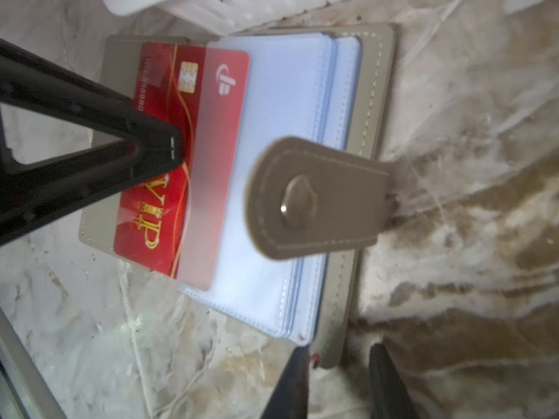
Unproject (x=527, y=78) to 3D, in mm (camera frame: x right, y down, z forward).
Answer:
(65, -32, 70)

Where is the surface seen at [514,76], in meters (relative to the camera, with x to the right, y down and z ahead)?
(0.063, -0.033, 0.072)

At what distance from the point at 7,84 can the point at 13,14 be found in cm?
28.6

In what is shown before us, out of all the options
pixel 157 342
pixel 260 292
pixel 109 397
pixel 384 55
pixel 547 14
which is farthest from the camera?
pixel 109 397

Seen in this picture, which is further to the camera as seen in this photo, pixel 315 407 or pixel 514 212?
pixel 315 407

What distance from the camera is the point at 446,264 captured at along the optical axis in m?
0.084

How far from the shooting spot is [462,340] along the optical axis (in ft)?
0.266

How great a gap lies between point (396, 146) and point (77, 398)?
8.91 inches

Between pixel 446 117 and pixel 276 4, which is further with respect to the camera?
pixel 276 4

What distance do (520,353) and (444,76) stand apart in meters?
0.073

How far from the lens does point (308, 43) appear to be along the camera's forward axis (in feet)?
0.331

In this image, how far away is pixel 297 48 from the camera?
0.103 metres

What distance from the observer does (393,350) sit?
0.308 feet

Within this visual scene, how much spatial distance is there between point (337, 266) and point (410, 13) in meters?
0.079

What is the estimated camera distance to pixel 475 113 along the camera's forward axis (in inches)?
3.07

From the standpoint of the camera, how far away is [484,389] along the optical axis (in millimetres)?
78

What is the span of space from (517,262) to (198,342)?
129 mm

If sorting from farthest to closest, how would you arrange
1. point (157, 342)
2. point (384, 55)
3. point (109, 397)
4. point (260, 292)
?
1. point (109, 397)
2. point (157, 342)
3. point (260, 292)
4. point (384, 55)

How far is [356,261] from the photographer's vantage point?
100 mm

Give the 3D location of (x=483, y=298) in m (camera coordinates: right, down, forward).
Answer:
(0.055, 0.023, 0.078)

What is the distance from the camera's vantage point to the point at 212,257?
0.124 meters

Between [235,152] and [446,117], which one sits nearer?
[446,117]

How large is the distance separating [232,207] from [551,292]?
0.099 metres
